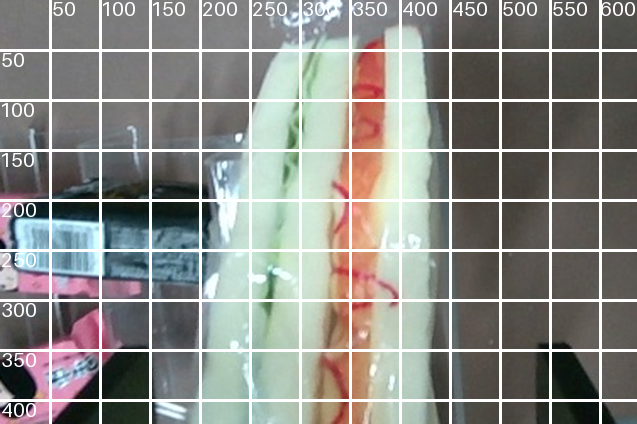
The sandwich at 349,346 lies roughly 0.6 inches from the fingertips.
